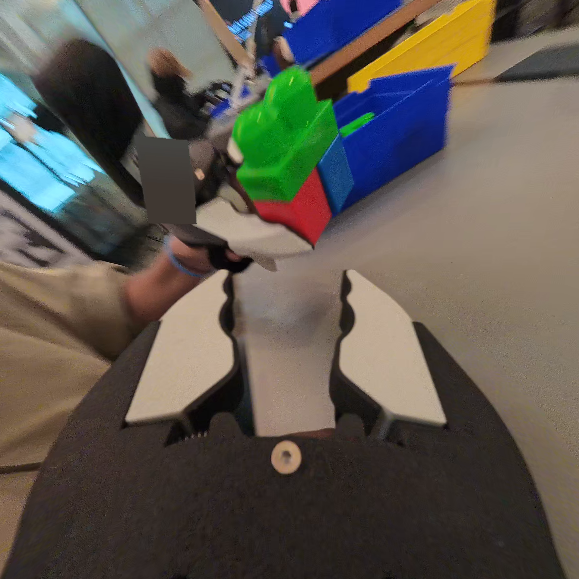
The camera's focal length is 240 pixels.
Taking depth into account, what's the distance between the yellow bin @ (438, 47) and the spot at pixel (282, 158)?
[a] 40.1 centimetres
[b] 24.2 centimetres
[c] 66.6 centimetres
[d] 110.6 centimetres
[c] 66.6 centimetres
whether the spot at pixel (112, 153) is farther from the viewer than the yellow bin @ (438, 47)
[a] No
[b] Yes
[a] No
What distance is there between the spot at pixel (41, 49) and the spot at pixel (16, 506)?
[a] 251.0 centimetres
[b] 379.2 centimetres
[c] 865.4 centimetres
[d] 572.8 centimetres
[d] 572.8 centimetres
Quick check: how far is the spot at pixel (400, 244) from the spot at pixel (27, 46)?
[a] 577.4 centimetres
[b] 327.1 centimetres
[a] 577.4 centimetres
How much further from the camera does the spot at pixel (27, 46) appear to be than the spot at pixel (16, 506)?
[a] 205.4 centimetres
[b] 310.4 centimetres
[b] 310.4 centimetres
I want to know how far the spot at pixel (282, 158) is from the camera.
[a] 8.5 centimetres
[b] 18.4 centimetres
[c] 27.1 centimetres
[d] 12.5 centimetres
[d] 12.5 centimetres
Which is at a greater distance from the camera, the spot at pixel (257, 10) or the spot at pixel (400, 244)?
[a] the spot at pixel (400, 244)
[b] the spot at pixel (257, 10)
[b] the spot at pixel (257, 10)
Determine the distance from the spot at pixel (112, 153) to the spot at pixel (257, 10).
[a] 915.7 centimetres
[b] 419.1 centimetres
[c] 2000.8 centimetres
[b] 419.1 centimetres
